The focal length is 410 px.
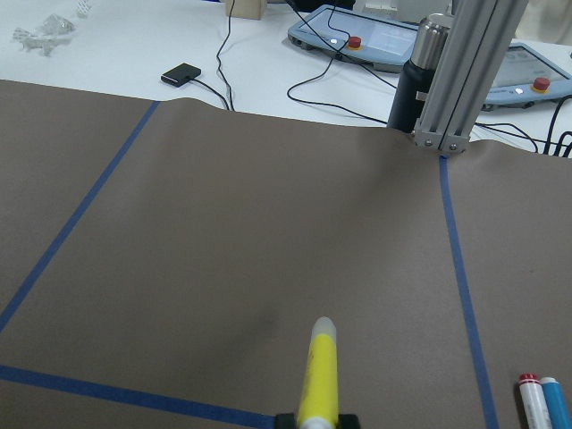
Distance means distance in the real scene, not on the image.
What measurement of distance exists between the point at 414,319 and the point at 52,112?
0.532m

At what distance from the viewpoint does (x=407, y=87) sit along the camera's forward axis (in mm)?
560

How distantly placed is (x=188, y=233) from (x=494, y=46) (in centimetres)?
38.9

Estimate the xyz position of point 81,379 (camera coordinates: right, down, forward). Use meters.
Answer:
(-0.159, 0.127, 0.321)

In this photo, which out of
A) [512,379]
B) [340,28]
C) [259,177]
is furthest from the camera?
[340,28]

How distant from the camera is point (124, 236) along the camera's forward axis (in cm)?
42.3

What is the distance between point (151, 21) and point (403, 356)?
40.78 inches

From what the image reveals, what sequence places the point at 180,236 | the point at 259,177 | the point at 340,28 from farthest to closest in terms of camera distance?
the point at 340,28 > the point at 259,177 > the point at 180,236

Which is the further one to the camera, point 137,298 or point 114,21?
point 114,21

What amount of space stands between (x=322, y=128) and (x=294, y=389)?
1.193ft

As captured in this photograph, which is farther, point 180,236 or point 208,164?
point 208,164

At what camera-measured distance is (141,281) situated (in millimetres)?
386

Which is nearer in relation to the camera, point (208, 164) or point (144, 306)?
point (144, 306)

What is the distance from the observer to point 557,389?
32.3 centimetres

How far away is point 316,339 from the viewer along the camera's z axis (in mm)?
238

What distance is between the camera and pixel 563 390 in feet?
1.105

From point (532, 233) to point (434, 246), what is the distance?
0.390ft

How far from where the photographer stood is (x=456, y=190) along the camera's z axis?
1.643ft

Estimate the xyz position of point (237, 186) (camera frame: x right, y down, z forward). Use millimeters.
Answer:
(-57, -35, 485)

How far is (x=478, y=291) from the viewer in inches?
15.78

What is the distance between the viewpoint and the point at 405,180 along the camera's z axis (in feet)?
1.669

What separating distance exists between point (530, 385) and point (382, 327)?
0.120 m

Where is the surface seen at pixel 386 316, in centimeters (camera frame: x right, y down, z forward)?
(9.1, 9.1, 37.5)
